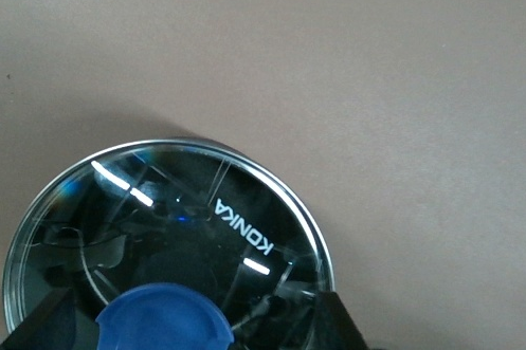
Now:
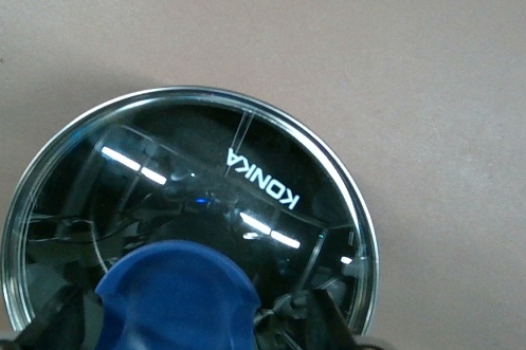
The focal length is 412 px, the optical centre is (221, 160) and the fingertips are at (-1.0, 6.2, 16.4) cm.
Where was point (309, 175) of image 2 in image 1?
[284, 223]
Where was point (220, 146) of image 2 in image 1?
[206, 176]
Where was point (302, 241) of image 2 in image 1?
[272, 268]
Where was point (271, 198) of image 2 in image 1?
[249, 243]
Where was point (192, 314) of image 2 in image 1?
[174, 344]
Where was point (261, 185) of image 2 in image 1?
[242, 233]
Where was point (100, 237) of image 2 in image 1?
[86, 244]
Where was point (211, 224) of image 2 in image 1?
[191, 245]
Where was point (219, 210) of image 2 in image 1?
[198, 230]
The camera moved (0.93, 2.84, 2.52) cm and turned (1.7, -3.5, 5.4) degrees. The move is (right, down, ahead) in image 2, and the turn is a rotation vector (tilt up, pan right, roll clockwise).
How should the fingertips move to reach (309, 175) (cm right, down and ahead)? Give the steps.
In image 1: (284, 223)
Lens distortion: small
Corrected for the turn = (284, 223) rotated by (-1.7, 3.5, -5.4) degrees = (317, 229)
Shift in y = 229 - 175 = 54 px
Pixels from centre = 229 - 160 = 69 px
Depth = (focal length * move down - pixels from centre * move ahead) / shift = (412 * 2.84 - 69 * 2.52) / 54 = (1170.08 - 173.88) / 54 = 996.2 / 54 = 18.4 cm
Right of the camera = (x - centre x) * depth / focal length = (309 - 221) * 18.4 / 412 = 3.9 cm
Down from the camera = (y - centre y) * depth / focal length = (175 - 160) * 18.4 / 412 = 0.7 cm
Offset = (right, down, depth) - fingertips = (3.9, 0.7, 18.4) - (-1.0, 6.2, 16.4) = (4.9, -5.5, 2.0) cm
If I closed now, would that point be between the fingertips? no
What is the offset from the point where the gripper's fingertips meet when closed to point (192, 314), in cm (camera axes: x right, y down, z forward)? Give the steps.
In image 1: (174, 344)
Lens distortion: small
Corrected for the turn = (174, 344) rotated by (-1.7, 3.5, -5.4) degrees = (217, 361)
Shift in y = 361 - 314 = 47 px
Pixels from centre = 361 - 160 = 201 px
Depth = (focal length * move down - pixels from centre * move ahead) / shift = (412 * 2.84 - 201 * 2.52) / 47 = (1170.08 - 506.52) / 47 = 663.56 / 47 = 14.1 cm
Right of the camera = (x - centre x) * depth / focal length = (192 - 221) * 14.1 / 412 = -1.0 cm
Down from the camera = (y - centre y) * depth / focal length = (314 - 160) * 14.1 / 412 = 5.3 cm
Offset = (right, down, depth) - fingertips = (-1.0, 5.3, 14.1) - (-1.0, 6.2, 16.4) = (0.0, -0.9, -2.3) cm
If I closed now, would that point be between the fingertips? maybe
